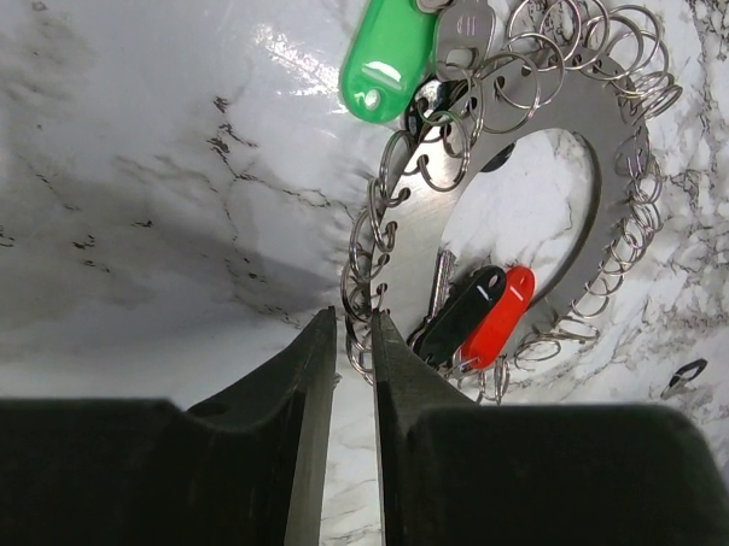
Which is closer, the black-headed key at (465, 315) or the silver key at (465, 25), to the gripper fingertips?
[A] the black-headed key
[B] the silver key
A
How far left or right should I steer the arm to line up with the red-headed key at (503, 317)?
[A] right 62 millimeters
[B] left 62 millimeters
A
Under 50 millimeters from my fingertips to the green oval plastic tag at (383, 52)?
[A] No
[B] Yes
A
